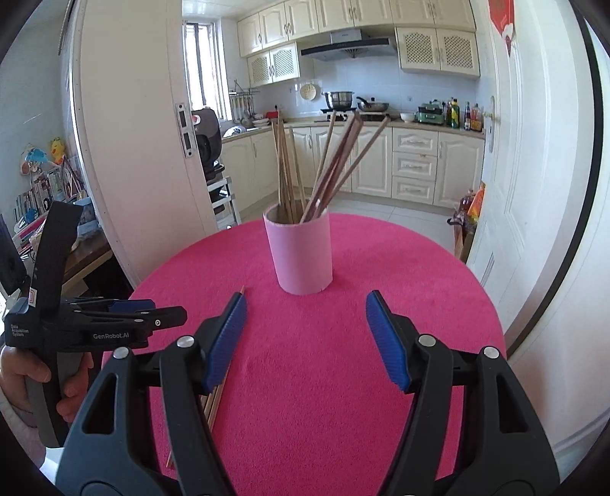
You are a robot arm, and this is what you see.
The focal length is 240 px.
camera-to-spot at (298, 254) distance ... 28cm
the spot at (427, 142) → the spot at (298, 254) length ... 186cm
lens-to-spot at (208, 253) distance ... 42cm
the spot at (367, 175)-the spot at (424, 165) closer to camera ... the spot at (424, 165)
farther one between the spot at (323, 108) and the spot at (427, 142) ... the spot at (323, 108)
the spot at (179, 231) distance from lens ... 53cm
